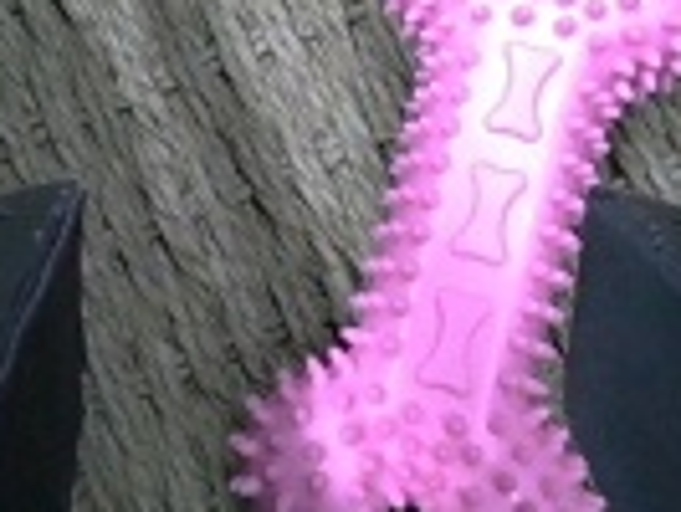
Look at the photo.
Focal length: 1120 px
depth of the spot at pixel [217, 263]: 20.4cm
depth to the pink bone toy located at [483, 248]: 17.6cm
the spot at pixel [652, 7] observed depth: 18.0cm
